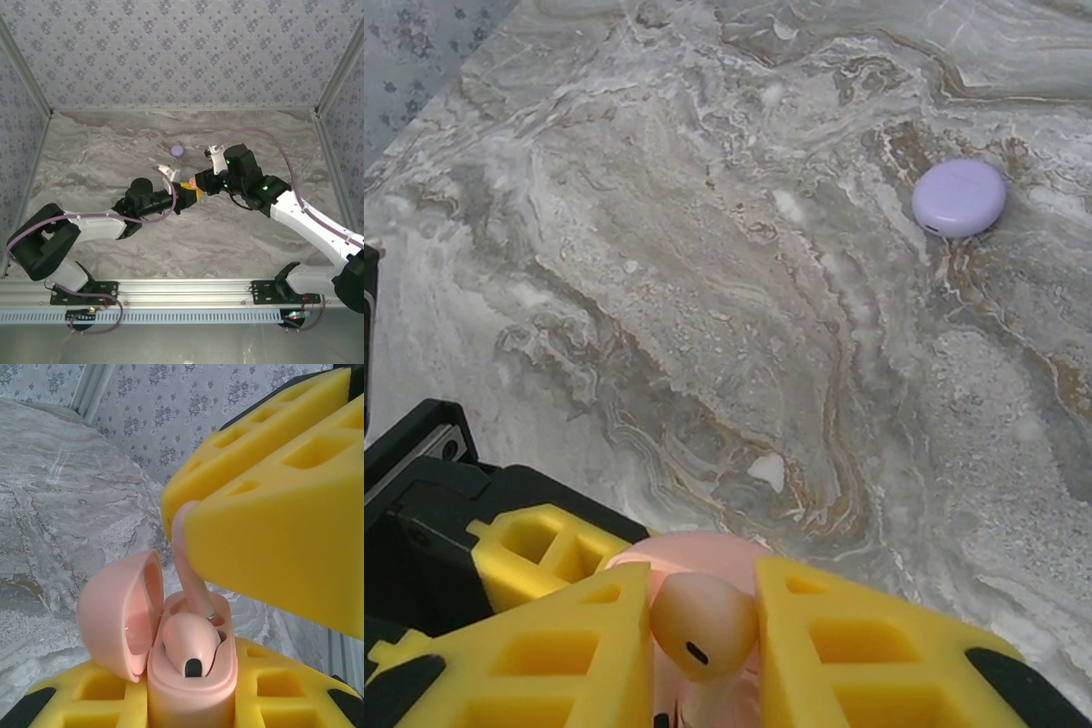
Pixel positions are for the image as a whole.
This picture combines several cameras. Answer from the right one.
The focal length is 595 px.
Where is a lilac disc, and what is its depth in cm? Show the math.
Position in the image: (959, 198)
Edges: (912, 198), (1005, 198)
Size in pixels = 1005 - 912 = 93 px
Physical size ≈ 4.9 cm
Distance from the camera = focal length * physical size / size in pixels = 595 * 4.9 / 93 = 31.3 cm
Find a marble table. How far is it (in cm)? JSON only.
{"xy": [815, 303], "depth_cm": 35.3}
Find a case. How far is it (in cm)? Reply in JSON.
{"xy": [698, 553], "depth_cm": 11.0}
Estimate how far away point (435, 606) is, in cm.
13.8
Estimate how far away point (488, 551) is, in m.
0.121
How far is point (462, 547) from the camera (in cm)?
12.1
